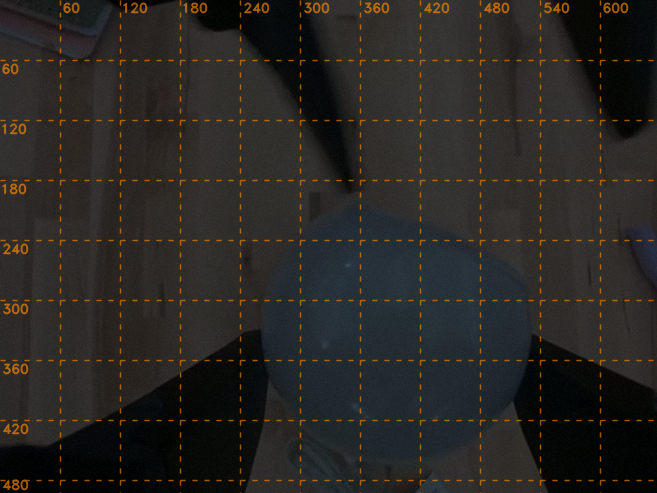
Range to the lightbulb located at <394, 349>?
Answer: About 8.8 cm
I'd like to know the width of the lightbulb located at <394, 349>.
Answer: About 5.4 cm
